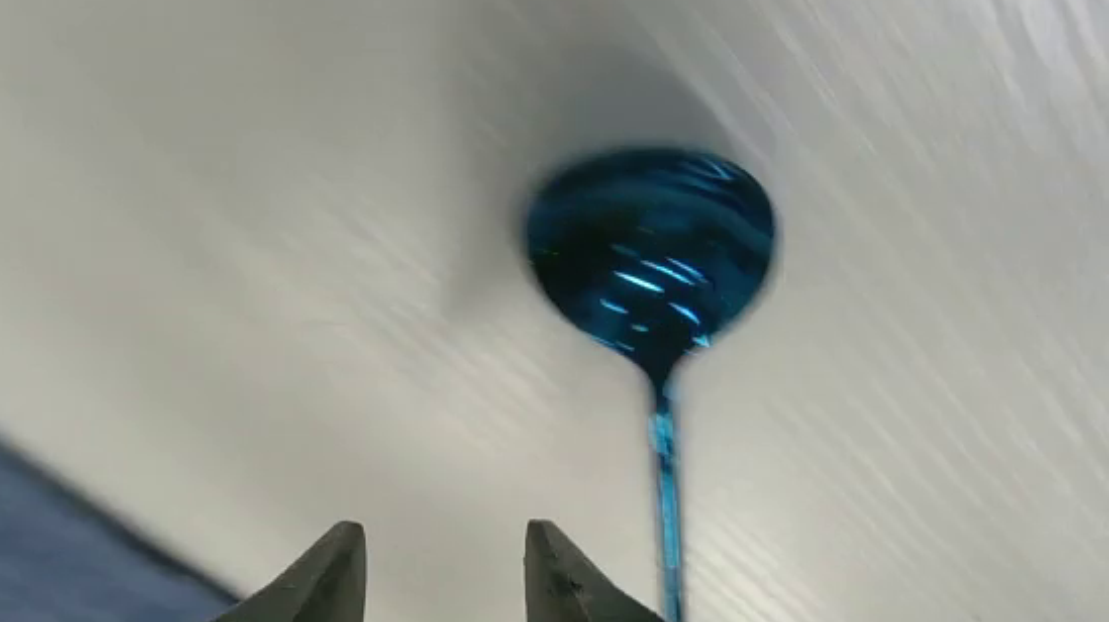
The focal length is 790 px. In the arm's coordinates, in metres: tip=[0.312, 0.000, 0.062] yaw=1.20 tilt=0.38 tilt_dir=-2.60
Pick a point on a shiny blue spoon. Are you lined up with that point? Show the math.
Shiny blue spoon: at (649, 239)
Going straight down, the gripper lands at: (497, 416)
Offset right in the picture ≈ 0.027 m
Offset up in the picture ≈ 0.051 m
Picture right, in the arm's axes = (cos(yaw), sin(yaw)) = (cos(1.20), sin(1.20)) = (0.362, 0.932)
Picture up, in the arm's axes = (-sin(yaw), cos(yaw)) = (-0.932, 0.362)
Move = offset right · picture right + offset up · picture up = 0.027 · (0.362, 0.932) + 0.051 · (-0.932, 0.362) = (-0.038, 0.044) m
Goal = tip + move = (0.312, 0.000) + (-0.038, 0.044) = (0.274, 0.044) m
Distance to move = √((-0.038)² + 0.044²) = 0.058 m
Lined up (within 0.02 m)? 0.058 ≥ 0.02, so no
